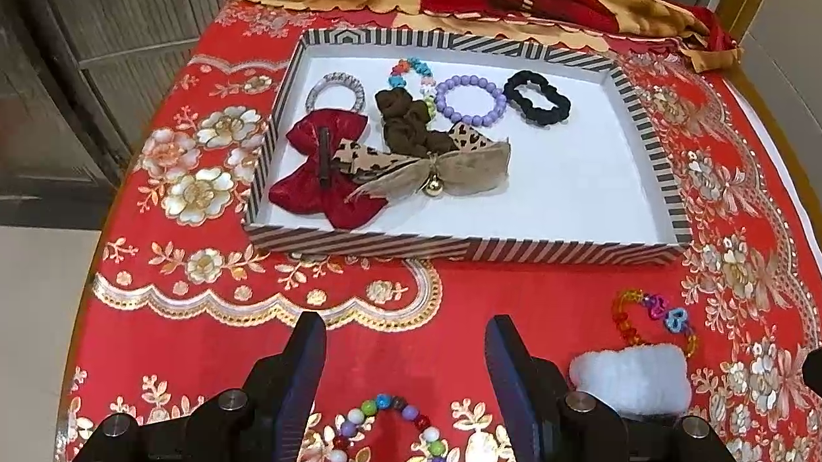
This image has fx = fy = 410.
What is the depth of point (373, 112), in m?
0.35
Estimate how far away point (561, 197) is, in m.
0.32
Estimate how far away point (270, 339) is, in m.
0.25
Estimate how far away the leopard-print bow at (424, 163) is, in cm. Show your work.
True size: about 11.8 cm
Endpoints: (349, 174), (510, 151)
Apparent size = sqrt((510 - 349)^2 + (174 - 151)^2) = 163 px
Depth = focal length * true size / apparent size = 410 * 11.8 / 163 = 29.7 cm
